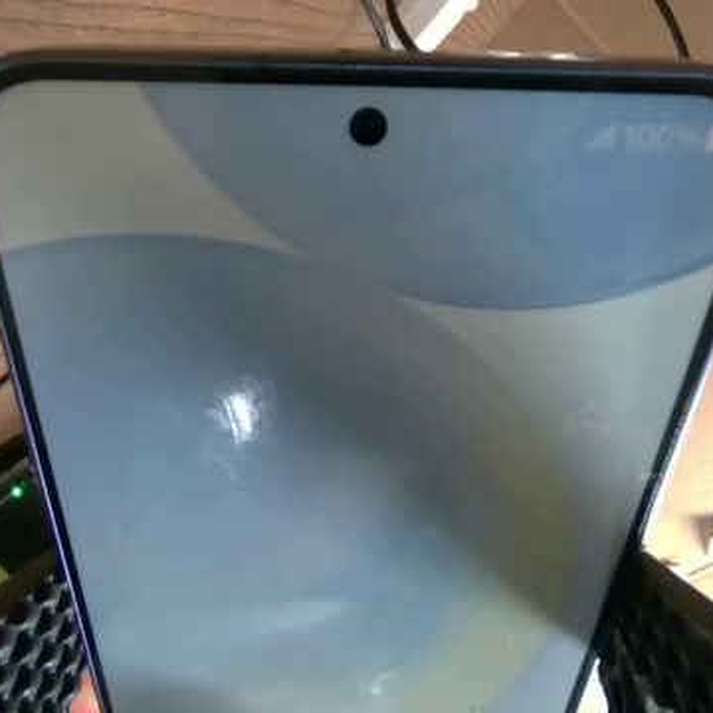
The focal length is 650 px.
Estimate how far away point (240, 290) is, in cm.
6.5
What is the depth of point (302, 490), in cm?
7.7
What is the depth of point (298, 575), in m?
0.083
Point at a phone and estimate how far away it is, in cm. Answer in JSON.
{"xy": [361, 268], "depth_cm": 6.4}
